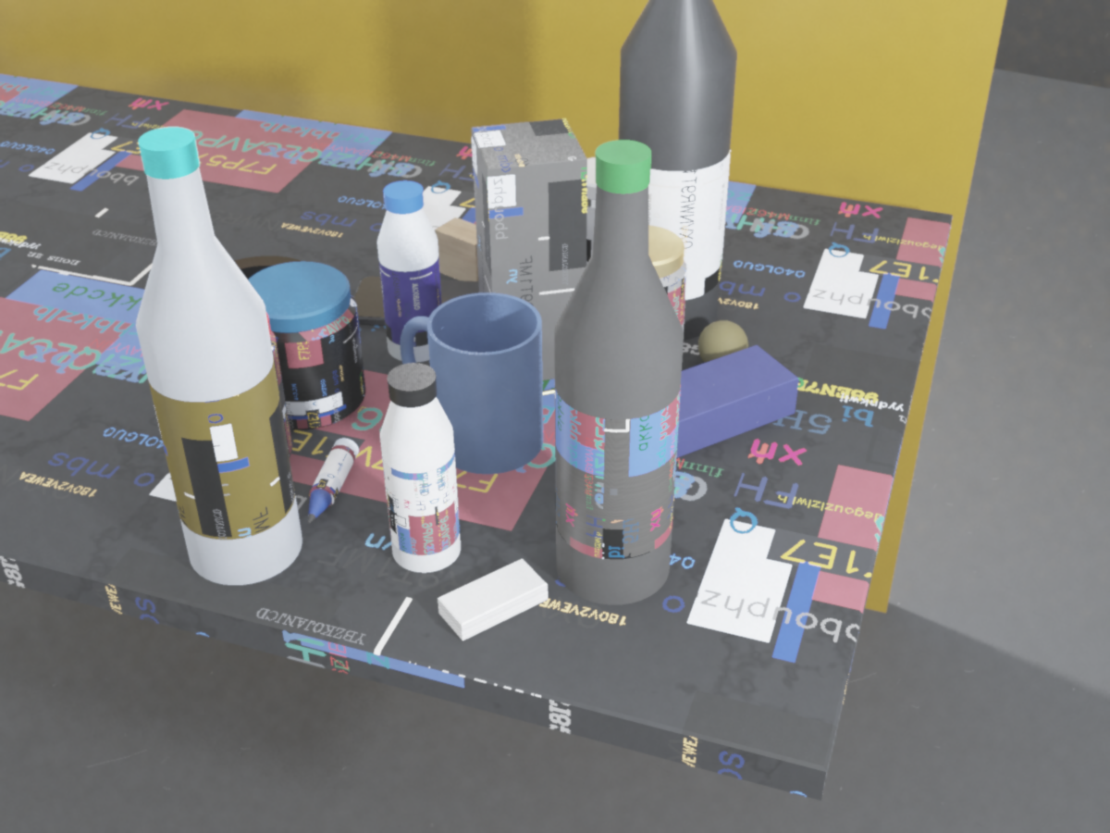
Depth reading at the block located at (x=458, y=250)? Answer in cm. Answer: 117.8
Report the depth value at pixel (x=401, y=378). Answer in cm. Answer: 82.8
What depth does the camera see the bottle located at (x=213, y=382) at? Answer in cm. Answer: 79.2
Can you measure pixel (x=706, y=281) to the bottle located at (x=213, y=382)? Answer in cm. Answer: 45.2
